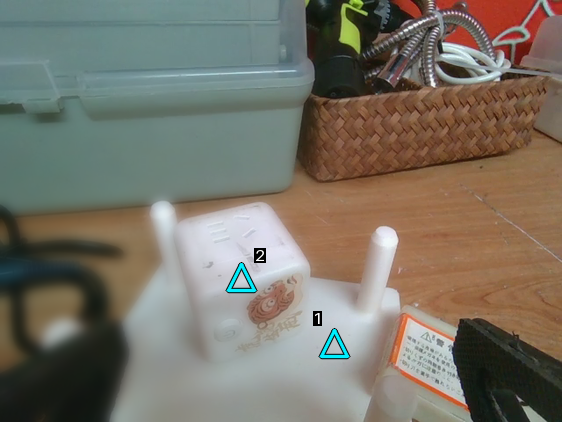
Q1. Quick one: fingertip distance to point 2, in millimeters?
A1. The gap between the jaw tips and point 2 is about 57 mm.

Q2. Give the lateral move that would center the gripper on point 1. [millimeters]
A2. The TCP must translate sideways to align with point 1, by 24 mm right.

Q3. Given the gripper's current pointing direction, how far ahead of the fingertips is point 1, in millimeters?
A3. In the gripper's forward direction, the gap from the tips to point 1 measures 66 mm.

